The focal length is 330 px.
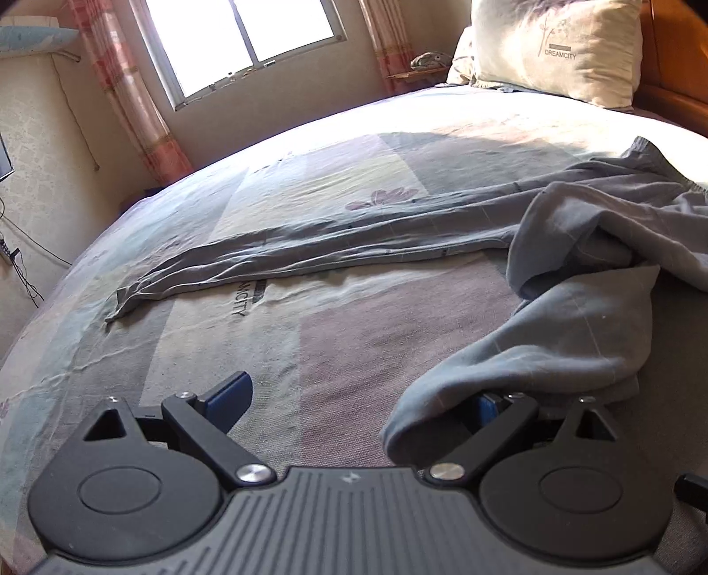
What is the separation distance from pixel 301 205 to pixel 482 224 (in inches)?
11.52

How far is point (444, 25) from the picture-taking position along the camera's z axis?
1.673 metres

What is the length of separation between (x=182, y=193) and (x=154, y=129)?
152.8 centimetres

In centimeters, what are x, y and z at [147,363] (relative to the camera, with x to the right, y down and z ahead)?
(-21.6, 6.9, 29.9)

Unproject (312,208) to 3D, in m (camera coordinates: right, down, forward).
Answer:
(-0.055, -0.131, 0.469)

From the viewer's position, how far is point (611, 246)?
0.508ft

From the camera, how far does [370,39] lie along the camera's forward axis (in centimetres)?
185.6

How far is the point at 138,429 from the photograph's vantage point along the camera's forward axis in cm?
7.0

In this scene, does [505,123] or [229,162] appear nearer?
[505,123]

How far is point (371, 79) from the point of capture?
2035mm

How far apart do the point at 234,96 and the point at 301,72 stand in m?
0.526

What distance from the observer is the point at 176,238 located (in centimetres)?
58.5

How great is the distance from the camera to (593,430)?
0.068 metres

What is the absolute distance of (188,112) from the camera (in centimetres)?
200.5

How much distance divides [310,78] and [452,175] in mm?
2190

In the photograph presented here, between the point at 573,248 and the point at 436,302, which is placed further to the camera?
the point at 436,302

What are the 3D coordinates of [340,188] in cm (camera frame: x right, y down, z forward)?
(-1.6, -17.3, 49.7)

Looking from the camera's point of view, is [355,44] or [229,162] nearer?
[229,162]

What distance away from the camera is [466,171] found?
0.406 meters

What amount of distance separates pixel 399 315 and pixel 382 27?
2.389m

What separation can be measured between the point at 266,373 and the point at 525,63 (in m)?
1.027

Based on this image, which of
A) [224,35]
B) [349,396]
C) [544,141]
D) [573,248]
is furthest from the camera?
[224,35]

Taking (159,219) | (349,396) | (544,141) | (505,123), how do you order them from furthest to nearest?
(159,219) → (505,123) → (544,141) → (349,396)
